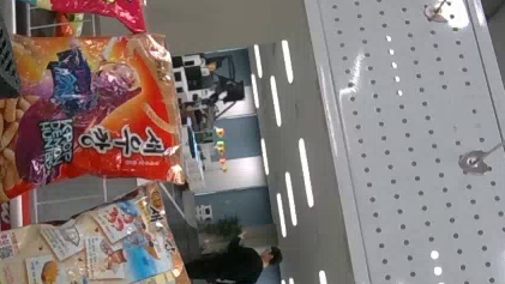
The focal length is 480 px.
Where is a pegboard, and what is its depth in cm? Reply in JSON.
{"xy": [444, 228], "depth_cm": 47.2}
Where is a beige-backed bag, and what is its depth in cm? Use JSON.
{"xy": [84, 279], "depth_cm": 40.5}
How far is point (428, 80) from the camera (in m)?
0.504
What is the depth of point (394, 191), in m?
0.483
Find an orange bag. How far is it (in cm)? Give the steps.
Pixel: (89, 114)
Opposite edges: (66, 37), (83, 175)
Size in the image = sqrt((83 - 66)^2 + (175 - 37)^2) = 139 px
Real size ≈ 13.8 cm
Depth = focal length * real size / size in the image = 480 * 13.8 / 139 = 47.7 cm
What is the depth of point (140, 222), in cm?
45.3
